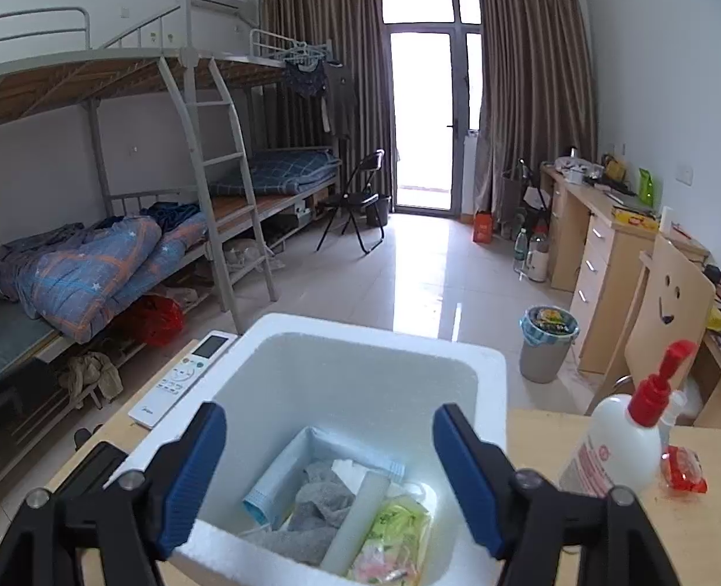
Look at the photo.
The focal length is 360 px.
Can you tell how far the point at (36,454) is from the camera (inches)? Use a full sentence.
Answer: The point at (36,454) appears at a camera distance of 36.6 inches.
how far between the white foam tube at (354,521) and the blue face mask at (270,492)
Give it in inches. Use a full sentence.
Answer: The 3D distance between the white foam tube at (354,521) and the blue face mask at (270,492) comes to 2.5 inches.
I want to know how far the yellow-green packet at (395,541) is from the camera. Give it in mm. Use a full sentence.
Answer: The camera is separated from the yellow-green packet at (395,541) by 197 millimeters.
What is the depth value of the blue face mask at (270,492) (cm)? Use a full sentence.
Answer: The range from the camera to the blue face mask at (270,492) is 21.7 centimeters.
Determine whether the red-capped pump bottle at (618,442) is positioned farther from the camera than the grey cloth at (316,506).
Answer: no
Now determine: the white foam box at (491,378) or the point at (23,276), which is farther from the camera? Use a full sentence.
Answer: From the camera's viewpoint, the farther of the white foam box at (491,378) and the point at (23,276) is the point at (23,276).
